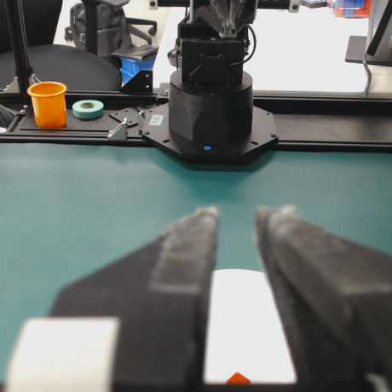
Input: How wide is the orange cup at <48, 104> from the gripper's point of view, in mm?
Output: 47 mm
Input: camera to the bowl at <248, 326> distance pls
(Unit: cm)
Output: 49.3 cm
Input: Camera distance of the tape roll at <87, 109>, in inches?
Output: 32.9 in
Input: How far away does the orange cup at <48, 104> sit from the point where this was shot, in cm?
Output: 78.4 cm
